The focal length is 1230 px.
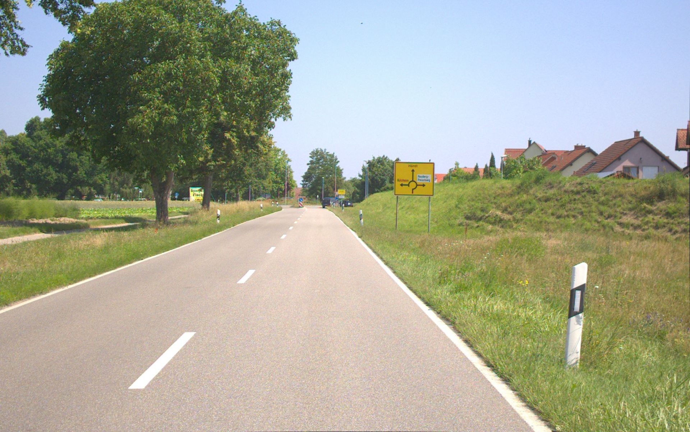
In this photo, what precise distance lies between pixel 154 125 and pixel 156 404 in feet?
146

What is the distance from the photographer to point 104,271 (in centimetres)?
2401

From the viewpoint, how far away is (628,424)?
7.45 m

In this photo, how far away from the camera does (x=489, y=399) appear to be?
31.1ft

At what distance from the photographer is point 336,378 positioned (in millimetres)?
10366

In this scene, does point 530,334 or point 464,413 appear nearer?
point 464,413

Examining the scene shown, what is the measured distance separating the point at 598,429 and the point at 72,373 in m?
4.88

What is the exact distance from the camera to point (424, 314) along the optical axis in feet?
53.8

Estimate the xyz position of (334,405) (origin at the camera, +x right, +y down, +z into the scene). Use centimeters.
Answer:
(-6, 141, 904)

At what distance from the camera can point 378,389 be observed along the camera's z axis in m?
9.83

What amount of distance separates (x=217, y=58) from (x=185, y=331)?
4121 cm

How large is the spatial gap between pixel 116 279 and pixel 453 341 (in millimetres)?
10504

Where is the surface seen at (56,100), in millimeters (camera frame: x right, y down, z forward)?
(-13312, -5123, 57315)

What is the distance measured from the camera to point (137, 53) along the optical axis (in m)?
55.6

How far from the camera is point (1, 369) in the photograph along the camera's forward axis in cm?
1091

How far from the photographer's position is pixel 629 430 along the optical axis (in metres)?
7.40

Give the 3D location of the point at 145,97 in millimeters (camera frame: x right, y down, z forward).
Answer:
(-8825, -5045, 55034)

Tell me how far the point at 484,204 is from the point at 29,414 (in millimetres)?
52126

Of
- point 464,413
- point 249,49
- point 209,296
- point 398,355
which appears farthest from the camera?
point 249,49

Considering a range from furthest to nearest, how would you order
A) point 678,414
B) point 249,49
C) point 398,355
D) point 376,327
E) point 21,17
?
point 249,49, point 21,17, point 376,327, point 398,355, point 678,414

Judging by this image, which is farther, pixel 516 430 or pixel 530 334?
pixel 530 334

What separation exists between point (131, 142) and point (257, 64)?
24.3ft

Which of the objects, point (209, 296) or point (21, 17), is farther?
point (21, 17)
